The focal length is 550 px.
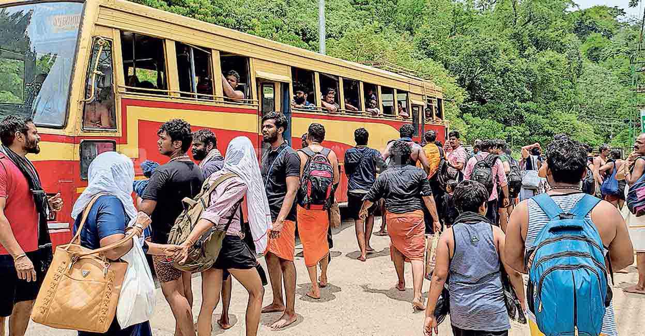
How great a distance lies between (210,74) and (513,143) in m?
32.2

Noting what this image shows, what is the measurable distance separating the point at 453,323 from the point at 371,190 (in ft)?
9.41

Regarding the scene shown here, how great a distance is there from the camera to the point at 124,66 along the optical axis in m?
7.23

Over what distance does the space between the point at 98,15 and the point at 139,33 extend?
0.58 meters

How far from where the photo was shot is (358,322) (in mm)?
5785

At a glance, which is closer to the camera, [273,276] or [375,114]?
[273,276]

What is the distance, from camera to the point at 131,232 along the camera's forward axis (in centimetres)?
340

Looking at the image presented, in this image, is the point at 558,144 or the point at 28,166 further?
the point at 28,166

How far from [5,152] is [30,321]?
251 cm

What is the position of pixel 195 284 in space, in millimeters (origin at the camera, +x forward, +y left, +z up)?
(7277, 1687, -1537)

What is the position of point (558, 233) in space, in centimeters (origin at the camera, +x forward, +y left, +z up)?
(280, -121, -34)

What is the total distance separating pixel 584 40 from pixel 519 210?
79917mm

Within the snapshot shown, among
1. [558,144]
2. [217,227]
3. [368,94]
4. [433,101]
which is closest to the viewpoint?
[558,144]

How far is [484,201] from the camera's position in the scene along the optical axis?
12.1 feet

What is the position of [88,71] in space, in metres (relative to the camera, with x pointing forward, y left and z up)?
(6.43, 2.74, 1.13)

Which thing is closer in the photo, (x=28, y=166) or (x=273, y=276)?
(x=28, y=166)

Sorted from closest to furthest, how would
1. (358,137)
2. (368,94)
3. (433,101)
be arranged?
(358,137) < (368,94) < (433,101)

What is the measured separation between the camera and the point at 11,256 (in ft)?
13.4

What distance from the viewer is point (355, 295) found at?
6.74 m

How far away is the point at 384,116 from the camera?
1327 cm

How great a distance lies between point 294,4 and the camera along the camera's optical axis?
34438 mm

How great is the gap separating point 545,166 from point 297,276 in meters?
4.43

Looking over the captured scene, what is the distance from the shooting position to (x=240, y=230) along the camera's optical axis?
4.41 m
